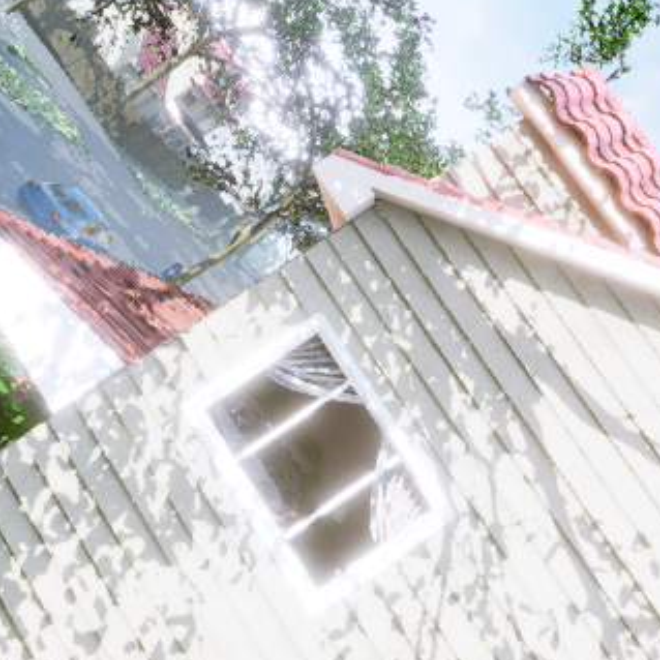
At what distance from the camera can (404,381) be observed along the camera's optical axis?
18.2 feet

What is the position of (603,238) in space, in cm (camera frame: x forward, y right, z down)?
(532, 231, -78)

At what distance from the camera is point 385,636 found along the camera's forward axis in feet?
17.8

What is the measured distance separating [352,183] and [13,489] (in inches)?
147

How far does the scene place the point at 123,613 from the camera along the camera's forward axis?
18.5ft

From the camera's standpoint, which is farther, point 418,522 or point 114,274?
point 114,274

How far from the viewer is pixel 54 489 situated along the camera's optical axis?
18.8 ft

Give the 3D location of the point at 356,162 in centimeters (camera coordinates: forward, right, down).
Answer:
(541, 24, -141)

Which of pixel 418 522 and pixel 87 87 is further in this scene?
pixel 87 87

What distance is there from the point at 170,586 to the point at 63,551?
3.00ft

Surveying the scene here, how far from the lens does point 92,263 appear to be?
25.7ft

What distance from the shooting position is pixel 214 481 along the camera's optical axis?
5636mm

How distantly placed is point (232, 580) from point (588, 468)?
9.88ft

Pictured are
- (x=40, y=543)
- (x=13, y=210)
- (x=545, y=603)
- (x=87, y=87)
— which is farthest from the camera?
(x=87, y=87)

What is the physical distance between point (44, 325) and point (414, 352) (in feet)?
10.3

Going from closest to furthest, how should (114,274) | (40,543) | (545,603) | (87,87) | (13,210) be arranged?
1. (545,603)
2. (40,543)
3. (114,274)
4. (13,210)
5. (87,87)

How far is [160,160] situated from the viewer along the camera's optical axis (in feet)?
150

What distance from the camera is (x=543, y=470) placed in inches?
212

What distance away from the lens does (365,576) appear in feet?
17.9

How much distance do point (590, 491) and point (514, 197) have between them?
2.67m

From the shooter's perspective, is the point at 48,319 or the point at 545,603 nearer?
the point at 545,603

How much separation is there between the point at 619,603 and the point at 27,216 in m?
17.3

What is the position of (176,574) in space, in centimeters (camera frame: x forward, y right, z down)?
(562, -119, 192)
